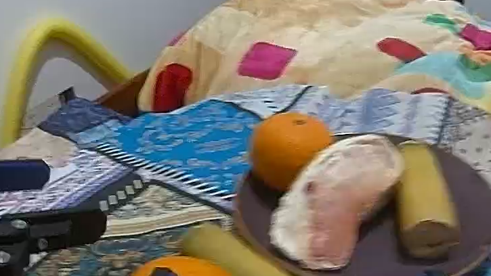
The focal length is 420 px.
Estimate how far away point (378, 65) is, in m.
0.642
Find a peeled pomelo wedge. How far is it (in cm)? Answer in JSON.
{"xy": [342, 200], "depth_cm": 26.7}
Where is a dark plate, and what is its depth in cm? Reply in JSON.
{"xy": [477, 214], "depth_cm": 28.4}
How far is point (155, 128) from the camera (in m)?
0.447
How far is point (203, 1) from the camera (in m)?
1.856
